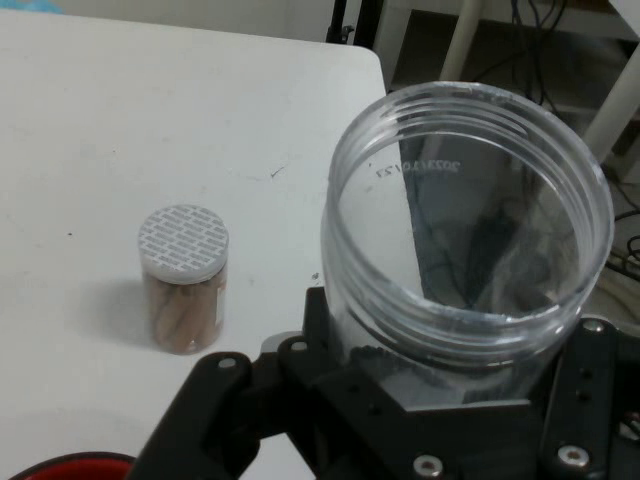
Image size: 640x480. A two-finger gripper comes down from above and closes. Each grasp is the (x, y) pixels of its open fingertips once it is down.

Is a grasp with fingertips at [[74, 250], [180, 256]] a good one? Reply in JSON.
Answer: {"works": false, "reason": "finger_hits_object"}

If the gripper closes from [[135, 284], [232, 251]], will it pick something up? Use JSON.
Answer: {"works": true}

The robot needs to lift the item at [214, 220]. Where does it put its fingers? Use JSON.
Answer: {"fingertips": [[125, 263], [240, 259]]}

